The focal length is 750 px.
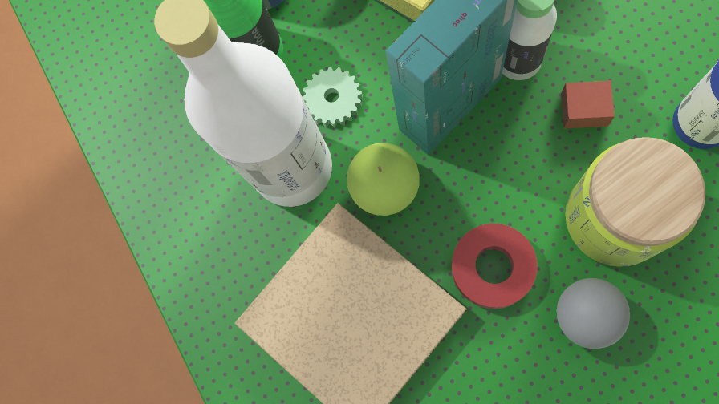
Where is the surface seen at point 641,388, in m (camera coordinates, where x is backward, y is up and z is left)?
(-0.615, -0.154, -0.233)

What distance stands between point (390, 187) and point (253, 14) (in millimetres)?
182

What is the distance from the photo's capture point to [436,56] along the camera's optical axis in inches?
19.99

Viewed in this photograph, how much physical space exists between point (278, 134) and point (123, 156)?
0.264 m

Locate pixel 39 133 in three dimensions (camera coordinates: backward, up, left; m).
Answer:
(-1.687, 0.155, 0.723)

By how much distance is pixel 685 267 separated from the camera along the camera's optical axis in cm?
63.2

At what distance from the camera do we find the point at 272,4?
0.712 metres

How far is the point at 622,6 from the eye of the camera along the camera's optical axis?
68.8 centimetres

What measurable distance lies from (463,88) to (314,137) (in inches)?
4.99

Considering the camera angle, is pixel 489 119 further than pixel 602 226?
Yes

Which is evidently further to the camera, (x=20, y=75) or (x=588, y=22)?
(x=20, y=75)

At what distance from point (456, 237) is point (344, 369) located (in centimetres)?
15.1

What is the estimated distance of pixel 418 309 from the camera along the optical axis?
2.040ft

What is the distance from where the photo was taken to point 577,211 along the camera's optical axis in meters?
0.593

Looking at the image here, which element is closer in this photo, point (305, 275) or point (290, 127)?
point (290, 127)

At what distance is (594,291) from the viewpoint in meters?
0.585

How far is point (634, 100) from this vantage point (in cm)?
66.8

